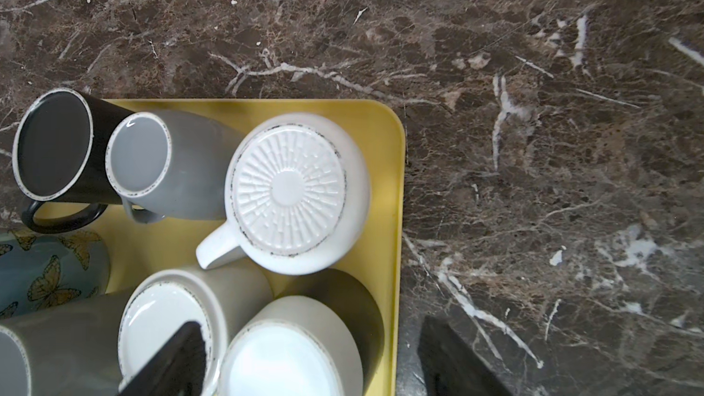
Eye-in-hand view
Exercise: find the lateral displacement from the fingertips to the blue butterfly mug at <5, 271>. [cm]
Something like 22.5cm left.
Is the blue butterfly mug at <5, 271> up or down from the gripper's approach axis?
Move down.
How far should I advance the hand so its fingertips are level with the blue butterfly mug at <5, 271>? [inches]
4.5in more.
